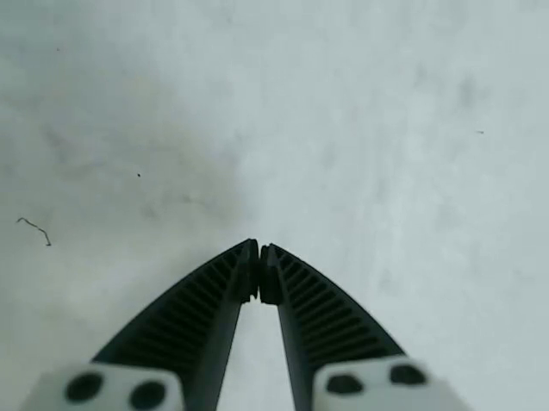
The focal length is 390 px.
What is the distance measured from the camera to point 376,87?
0.14m

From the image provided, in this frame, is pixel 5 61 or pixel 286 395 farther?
pixel 286 395

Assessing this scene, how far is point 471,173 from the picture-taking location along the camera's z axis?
0.491ft

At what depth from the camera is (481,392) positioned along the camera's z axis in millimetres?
165

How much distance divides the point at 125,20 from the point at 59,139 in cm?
4.7

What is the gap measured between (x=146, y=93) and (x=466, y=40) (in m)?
0.12

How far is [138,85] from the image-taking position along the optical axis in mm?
137

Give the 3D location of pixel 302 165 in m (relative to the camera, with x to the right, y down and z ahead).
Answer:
(0.011, -0.015, 0.145)

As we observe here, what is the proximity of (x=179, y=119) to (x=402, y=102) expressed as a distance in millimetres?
82

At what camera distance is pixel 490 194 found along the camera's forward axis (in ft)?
0.50

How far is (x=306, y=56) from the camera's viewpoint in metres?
0.14

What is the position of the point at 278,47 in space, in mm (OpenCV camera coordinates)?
(2, -56, 138)

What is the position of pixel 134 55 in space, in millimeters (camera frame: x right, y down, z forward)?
(-48, -52, 136)

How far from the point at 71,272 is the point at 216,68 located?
9.3 centimetres

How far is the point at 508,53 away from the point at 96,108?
0.15 meters

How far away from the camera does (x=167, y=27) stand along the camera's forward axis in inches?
5.31

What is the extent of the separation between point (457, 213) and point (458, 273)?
25mm

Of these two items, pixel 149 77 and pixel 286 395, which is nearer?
pixel 149 77

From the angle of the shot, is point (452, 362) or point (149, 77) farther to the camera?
point (452, 362)

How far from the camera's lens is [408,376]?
7.4 centimetres

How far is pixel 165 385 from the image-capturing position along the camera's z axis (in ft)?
0.23
